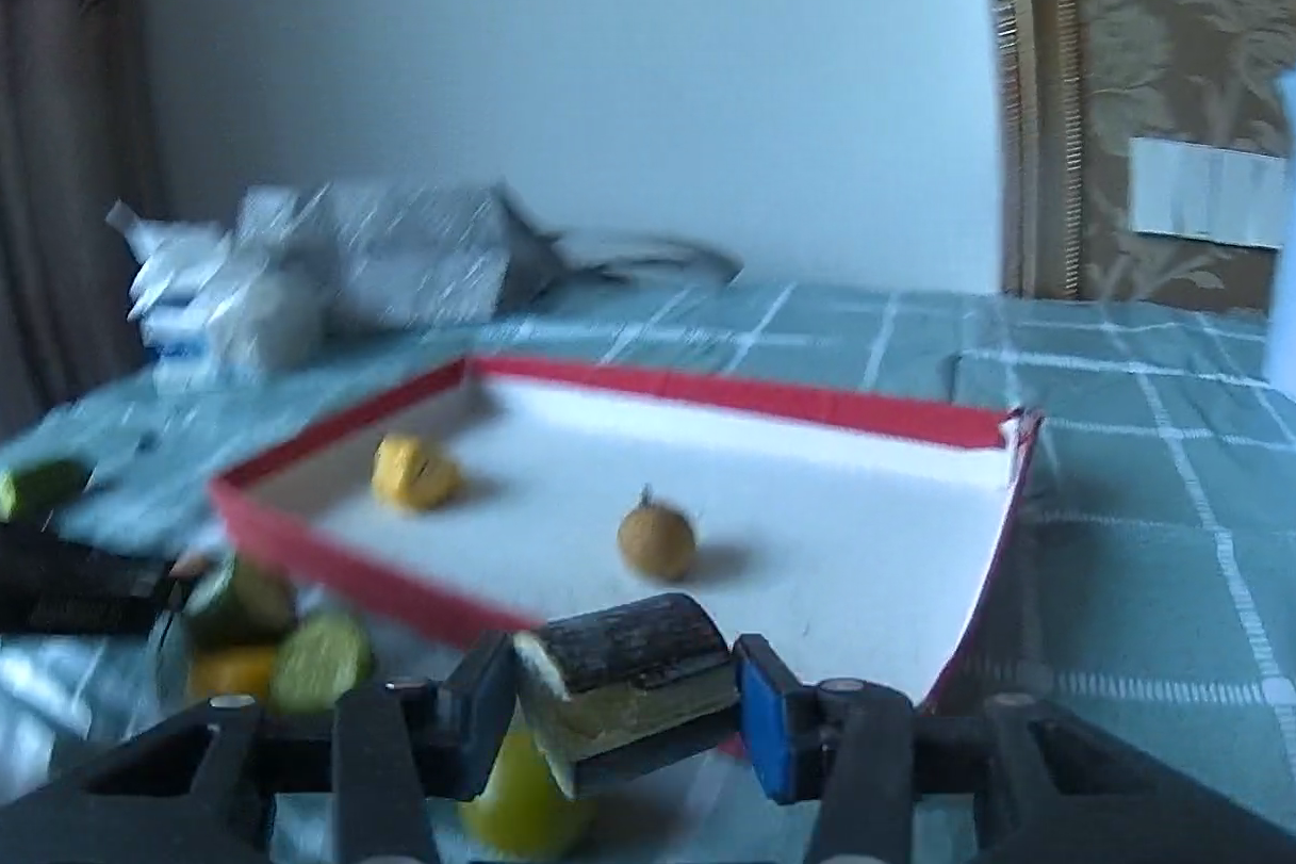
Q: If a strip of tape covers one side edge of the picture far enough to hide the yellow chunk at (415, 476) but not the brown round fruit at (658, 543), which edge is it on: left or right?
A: left
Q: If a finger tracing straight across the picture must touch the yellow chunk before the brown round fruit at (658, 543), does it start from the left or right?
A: left
